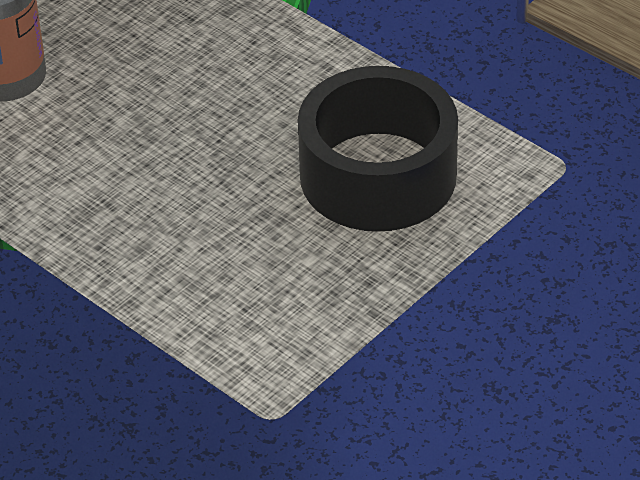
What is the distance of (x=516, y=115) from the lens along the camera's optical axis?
2.880m

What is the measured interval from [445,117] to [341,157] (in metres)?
0.072

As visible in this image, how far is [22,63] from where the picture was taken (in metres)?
1.505

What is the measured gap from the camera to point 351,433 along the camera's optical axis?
2535 millimetres

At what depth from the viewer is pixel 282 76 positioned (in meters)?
1.532

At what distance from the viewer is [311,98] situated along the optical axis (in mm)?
1446

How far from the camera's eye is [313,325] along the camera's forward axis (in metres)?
1.379

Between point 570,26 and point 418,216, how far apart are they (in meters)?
1.579

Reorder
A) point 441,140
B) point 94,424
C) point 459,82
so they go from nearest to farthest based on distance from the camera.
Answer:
point 441,140 → point 94,424 → point 459,82

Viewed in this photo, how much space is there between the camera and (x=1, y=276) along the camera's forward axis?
8.890ft

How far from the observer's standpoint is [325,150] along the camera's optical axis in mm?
1413

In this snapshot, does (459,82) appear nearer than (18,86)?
No

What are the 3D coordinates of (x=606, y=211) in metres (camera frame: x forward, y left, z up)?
(2.761, -0.337, 0.034)

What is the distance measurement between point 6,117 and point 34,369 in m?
1.127

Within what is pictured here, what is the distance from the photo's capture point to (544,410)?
2.552m

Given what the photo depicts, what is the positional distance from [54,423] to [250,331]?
121.2cm

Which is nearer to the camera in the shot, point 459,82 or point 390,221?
point 390,221

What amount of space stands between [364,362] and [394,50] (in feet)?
1.720

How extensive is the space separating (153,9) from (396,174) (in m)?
0.269

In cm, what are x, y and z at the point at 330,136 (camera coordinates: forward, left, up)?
(147.4, -0.7, 6.5)

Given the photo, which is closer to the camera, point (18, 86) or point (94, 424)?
point (18, 86)

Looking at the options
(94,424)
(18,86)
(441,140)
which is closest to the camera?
(441,140)

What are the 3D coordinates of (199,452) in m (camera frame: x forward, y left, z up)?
(2.522, 0.129, -0.228)
